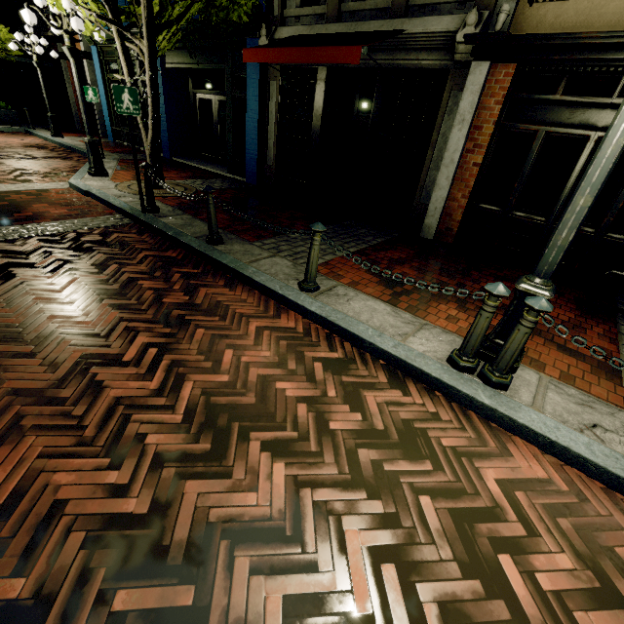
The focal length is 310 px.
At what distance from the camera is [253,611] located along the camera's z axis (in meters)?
1.46

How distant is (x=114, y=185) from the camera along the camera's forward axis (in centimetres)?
743

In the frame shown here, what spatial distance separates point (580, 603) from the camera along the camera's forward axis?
5.38ft

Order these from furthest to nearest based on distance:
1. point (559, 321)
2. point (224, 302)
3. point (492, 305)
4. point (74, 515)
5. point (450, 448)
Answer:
1. point (559, 321)
2. point (224, 302)
3. point (492, 305)
4. point (450, 448)
5. point (74, 515)

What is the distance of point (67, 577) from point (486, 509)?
92.0 inches

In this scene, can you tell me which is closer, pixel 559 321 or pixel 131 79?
pixel 559 321

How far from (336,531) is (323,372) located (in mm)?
1326

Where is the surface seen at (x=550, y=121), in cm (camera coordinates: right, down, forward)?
(403, -322, 527)

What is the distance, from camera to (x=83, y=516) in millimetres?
1707

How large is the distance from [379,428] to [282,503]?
3.08 feet

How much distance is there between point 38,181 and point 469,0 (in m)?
9.82

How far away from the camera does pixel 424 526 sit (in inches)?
73.7

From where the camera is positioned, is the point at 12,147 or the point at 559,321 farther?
the point at 12,147

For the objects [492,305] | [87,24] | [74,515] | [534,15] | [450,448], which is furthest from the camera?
[87,24]

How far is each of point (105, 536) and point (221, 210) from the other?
630 cm

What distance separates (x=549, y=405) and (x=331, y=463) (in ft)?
6.59

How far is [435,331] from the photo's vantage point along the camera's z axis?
350cm

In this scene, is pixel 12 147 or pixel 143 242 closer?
pixel 143 242

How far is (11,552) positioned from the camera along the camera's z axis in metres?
1.54

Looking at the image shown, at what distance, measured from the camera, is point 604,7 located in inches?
181

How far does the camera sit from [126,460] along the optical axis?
1995 mm

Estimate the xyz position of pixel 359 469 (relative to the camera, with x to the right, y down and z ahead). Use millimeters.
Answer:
(324, 1077, 2135)

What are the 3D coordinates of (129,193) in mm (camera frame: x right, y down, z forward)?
(-4104, -2659, 7004)
